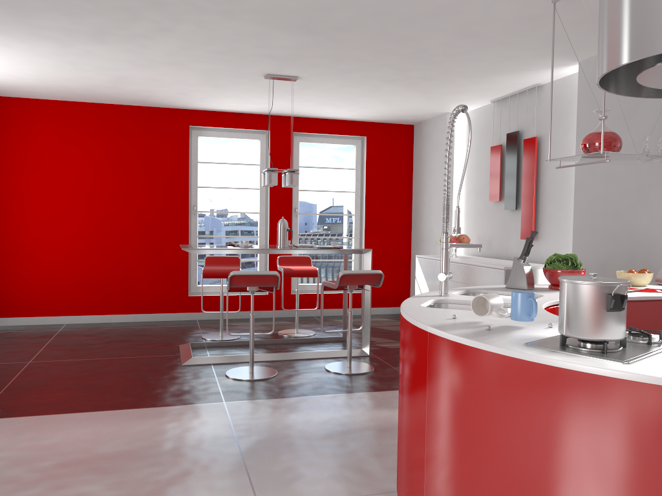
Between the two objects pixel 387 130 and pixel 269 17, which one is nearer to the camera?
pixel 269 17

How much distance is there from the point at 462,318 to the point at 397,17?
241cm

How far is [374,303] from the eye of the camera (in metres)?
7.81

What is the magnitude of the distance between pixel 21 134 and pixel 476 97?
16.7 ft

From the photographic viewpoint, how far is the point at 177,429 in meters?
3.39

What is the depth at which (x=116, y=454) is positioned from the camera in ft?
9.88

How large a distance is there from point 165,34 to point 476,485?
3758mm

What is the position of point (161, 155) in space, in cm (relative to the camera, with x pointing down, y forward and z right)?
(-112, 695, -206)

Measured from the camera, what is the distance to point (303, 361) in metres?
5.08

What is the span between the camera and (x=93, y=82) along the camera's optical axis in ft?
18.9

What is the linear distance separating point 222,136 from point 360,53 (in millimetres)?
3103

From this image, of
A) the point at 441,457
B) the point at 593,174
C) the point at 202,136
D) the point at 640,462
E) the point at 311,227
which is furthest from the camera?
the point at 311,227

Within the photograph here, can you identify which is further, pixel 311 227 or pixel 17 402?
pixel 311 227

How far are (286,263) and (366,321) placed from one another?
1.50 meters

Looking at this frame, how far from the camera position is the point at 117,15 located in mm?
3831

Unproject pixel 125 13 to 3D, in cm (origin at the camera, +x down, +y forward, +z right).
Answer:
(-155, 379, -136)

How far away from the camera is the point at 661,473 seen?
1.36m

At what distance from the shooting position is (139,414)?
363cm

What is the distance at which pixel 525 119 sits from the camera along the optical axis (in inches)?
227

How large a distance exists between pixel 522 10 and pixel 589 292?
267cm

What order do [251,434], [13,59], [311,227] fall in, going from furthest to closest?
[311,227] > [13,59] > [251,434]

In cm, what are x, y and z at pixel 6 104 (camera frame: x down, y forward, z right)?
(-162, 646, -366)

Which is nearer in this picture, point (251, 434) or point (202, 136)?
point (251, 434)
